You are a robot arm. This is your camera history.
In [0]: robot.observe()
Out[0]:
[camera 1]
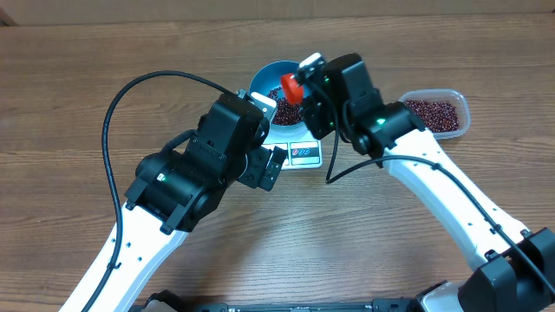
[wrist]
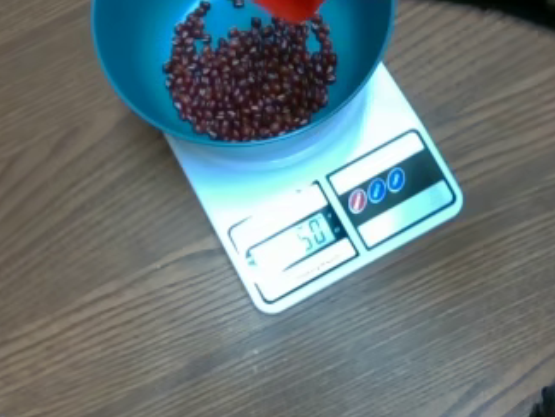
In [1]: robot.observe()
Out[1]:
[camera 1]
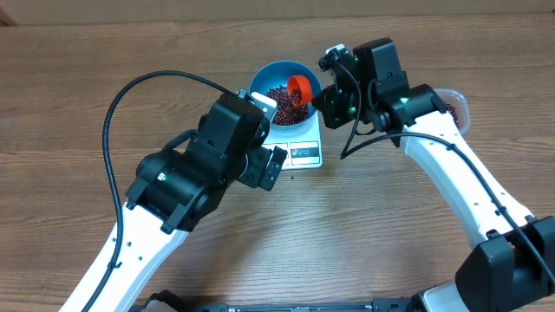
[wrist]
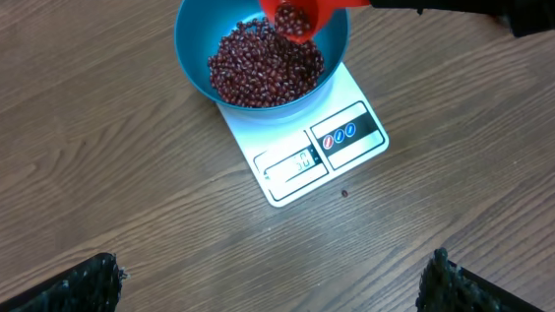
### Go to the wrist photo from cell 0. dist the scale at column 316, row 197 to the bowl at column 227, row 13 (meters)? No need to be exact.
0.14 m

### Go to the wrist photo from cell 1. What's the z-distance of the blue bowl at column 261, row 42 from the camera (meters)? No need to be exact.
0.36 m

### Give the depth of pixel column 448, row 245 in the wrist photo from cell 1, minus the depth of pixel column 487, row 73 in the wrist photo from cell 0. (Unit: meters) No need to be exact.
-0.05 m

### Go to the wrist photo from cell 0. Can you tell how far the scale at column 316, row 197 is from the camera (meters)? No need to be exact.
0.36 m

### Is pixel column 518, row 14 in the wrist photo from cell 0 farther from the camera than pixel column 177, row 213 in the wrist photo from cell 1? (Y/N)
N

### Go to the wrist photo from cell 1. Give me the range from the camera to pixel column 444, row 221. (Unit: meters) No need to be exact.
0.35 m

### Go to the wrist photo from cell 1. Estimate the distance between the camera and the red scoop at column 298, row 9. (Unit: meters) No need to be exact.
0.25 m

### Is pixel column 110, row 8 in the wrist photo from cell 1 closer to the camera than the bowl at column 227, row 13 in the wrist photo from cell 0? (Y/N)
N

